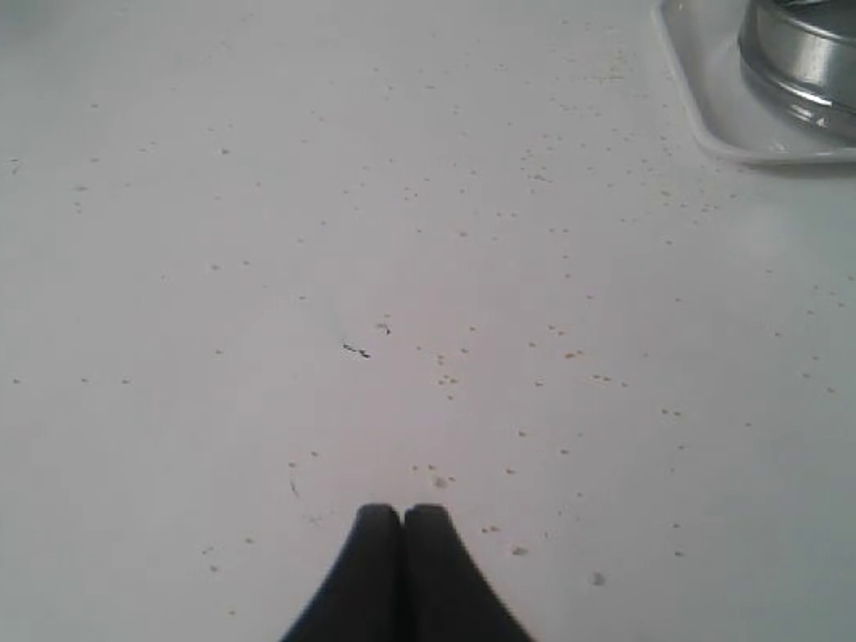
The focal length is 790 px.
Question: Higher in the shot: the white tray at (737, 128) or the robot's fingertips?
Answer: the white tray at (737, 128)

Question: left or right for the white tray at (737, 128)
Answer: right

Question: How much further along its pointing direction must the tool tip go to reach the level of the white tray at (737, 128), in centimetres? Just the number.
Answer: 32.4

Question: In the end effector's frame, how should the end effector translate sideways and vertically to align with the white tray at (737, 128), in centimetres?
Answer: right 17.7, then up 3.5

